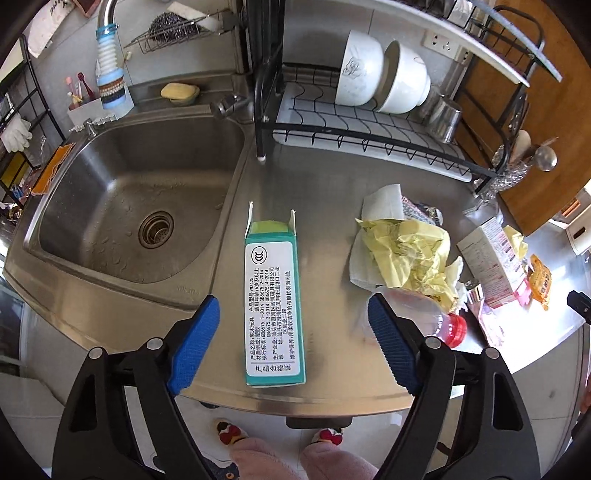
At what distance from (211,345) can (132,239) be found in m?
0.473

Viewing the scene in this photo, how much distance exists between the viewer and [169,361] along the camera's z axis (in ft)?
0.213

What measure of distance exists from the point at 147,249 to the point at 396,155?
1.945ft

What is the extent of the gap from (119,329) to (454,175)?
0.565 metres

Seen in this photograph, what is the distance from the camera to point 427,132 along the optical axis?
355 mm

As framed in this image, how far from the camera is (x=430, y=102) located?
32.8 cm

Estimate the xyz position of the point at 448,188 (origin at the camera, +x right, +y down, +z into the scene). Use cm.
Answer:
(27.9, -9.0, 34.1)

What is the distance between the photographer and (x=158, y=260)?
0.487 meters

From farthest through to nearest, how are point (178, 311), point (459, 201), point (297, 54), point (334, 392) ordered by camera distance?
point (297, 54)
point (459, 201)
point (178, 311)
point (334, 392)

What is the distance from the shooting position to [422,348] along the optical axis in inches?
2.71

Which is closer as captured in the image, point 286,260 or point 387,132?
point 286,260

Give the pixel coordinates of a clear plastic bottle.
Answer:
(424, 317)

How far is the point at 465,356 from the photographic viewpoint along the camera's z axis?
0.205 feet

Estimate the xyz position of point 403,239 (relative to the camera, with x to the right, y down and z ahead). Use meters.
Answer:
(0.108, 0.001, 0.211)

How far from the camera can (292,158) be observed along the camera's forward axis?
34.0cm

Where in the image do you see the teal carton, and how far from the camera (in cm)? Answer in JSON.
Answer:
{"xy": [273, 306], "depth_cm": 15.7}

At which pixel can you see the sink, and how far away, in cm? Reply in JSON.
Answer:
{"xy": [140, 206], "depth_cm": 55.1}

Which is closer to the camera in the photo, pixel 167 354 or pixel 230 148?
pixel 167 354

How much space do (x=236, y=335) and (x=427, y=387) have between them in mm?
207

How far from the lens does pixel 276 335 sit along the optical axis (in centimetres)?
14.8

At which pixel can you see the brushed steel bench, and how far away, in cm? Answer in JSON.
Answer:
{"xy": [325, 177], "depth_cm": 32.5}
